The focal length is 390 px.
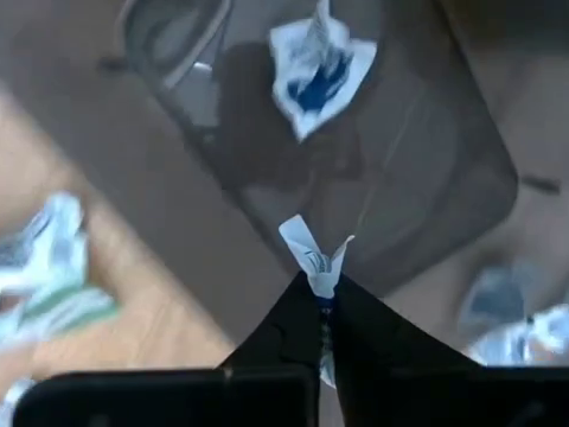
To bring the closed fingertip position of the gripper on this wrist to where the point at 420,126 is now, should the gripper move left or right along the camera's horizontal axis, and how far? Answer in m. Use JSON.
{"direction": "right", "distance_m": 0.051}

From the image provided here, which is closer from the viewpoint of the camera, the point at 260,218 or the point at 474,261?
the point at 260,218

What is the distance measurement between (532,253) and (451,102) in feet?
0.315

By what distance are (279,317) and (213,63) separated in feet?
0.382

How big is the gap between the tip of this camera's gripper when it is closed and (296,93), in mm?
80

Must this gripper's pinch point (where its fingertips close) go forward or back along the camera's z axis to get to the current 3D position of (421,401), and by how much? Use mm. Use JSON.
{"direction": "back", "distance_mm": 64}

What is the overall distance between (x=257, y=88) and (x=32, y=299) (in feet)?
0.452

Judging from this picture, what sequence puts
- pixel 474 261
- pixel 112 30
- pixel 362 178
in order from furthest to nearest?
pixel 474 261
pixel 362 178
pixel 112 30

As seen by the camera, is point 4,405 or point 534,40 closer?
point 534,40

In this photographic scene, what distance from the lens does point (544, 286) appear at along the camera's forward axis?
0.210 metres

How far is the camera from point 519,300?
20.9cm

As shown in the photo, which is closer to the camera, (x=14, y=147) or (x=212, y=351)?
(x=14, y=147)

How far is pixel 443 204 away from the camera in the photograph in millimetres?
186

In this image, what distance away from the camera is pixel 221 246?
0.181m

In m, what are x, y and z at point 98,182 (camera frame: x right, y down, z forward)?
(-0.081, -0.014, 0.165)

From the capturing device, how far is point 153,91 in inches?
6.13

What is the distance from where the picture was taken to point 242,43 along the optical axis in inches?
6.04

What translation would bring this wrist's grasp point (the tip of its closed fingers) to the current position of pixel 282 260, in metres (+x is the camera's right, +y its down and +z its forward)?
(-0.010, 0.003, 0.078)

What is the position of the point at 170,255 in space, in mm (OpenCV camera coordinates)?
(-54, 20, 180)

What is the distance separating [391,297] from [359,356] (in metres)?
0.139

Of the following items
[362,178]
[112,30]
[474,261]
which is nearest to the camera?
[112,30]

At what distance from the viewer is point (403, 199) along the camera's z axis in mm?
183

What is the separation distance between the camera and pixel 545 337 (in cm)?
21.7

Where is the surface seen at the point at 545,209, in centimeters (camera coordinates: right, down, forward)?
(13.2, -0.2, 19.4)

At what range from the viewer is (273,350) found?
0.063 meters

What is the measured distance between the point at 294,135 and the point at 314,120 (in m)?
0.012

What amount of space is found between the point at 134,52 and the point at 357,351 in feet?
0.458
